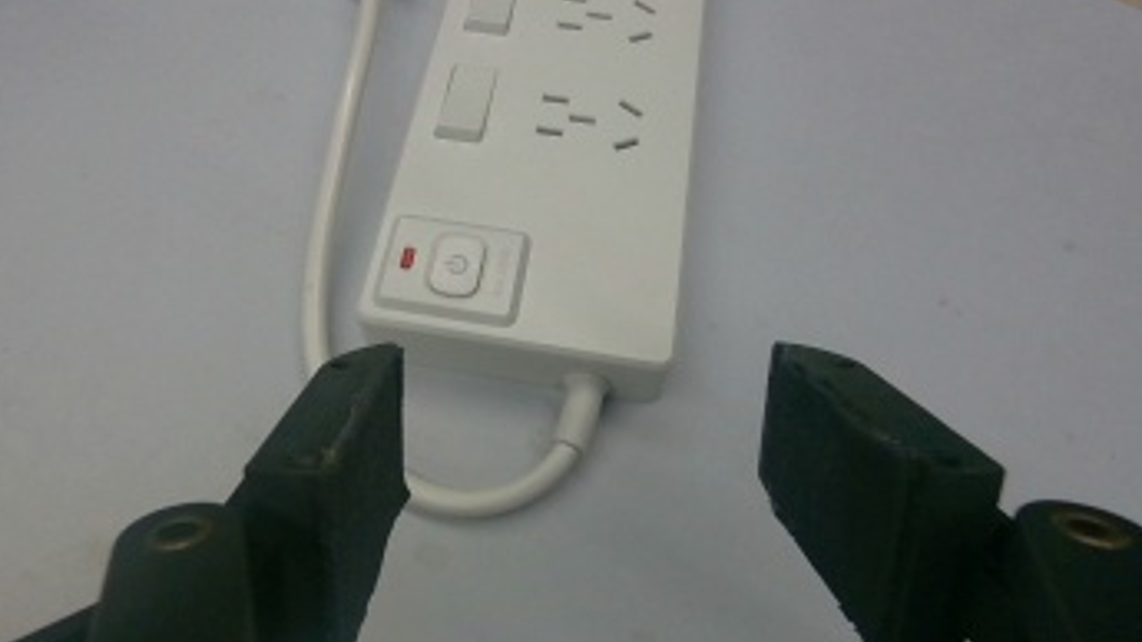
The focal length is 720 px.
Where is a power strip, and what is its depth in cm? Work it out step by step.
Location: (521, 289)
Endpoints: (401, 156), (688, 180)
Apparent size = √((688 − 401)² + (180 − 156)²) = 288 px
Real size ≈ 8.3 cm
Depth = focal length × real size ÷ apparent size = 720 × 8.3 ÷ 288 = 20.8 cm
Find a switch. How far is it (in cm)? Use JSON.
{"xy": [488, 14], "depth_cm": 22.9}
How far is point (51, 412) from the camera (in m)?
0.201
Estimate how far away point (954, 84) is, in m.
0.256
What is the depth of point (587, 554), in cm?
18.9
